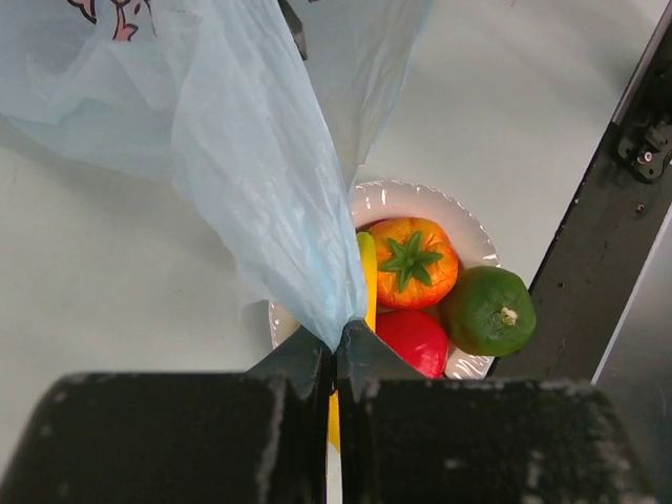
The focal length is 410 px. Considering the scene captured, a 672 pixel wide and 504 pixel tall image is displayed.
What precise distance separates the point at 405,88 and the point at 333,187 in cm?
28.5

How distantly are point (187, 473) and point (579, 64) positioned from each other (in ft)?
1.728

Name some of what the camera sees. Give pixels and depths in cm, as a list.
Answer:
- rail (588, 252): 43.9 cm
- plastic bag (242, 158): 13.3 cm
- red apple (415, 341): 30.0 cm
- orange-red fruit (410, 263): 30.3 cm
- white plate (462, 236): 35.8 cm
- table (525, 105): 41.6 cm

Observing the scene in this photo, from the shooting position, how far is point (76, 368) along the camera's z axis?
1.010ft

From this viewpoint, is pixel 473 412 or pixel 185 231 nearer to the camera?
pixel 473 412

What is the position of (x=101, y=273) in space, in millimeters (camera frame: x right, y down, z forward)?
(-180, 19, 310)

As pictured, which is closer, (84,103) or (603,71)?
(84,103)

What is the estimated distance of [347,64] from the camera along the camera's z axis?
0.358 meters

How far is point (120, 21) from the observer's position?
0.295 m

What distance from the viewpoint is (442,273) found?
11.88 inches

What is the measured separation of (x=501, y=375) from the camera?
41.3 centimetres

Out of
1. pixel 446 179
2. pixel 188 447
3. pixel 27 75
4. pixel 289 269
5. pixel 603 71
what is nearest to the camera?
pixel 188 447

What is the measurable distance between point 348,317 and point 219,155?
2.63 inches

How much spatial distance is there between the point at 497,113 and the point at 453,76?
5.9cm

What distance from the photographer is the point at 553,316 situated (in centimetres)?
42.9

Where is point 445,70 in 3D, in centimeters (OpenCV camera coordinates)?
(10.1, -16.8, 38.9)

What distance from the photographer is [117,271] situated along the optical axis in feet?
1.027

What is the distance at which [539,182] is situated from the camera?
0.422 meters
